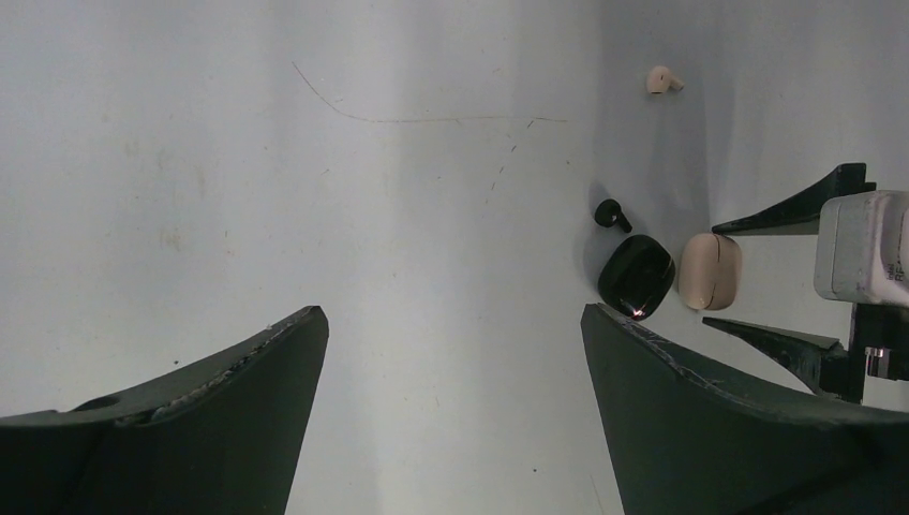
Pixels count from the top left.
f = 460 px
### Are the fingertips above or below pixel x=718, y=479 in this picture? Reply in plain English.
The fingertips appear above pixel x=718, y=479 in the picture.

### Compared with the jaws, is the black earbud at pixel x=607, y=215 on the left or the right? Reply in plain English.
With respect to the fingers, the black earbud at pixel x=607, y=215 is located on the right.

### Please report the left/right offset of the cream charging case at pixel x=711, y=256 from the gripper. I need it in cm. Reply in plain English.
With respect to the gripper tips, the lateral displacement of the cream charging case at pixel x=711, y=256 is 17.4cm right.

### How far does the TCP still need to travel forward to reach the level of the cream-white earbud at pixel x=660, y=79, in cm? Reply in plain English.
The remaining forward travel before the fingers are even with the cream-white earbud at pixel x=660, y=79 is 20.5cm.

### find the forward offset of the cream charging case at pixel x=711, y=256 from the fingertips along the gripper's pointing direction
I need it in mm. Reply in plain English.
Along the tool axis, the cream charging case at pixel x=711, y=256 sits beyond the tool tip by 120mm.

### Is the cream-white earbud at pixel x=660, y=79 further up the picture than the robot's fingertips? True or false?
True.

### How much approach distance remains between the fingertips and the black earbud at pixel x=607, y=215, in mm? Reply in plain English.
The forward offset of the black earbud at pixel x=607, y=215 from the gripper's fingertips along the gripper's pointing direction is 132mm.

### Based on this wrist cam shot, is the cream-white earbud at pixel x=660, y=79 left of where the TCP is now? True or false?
False.

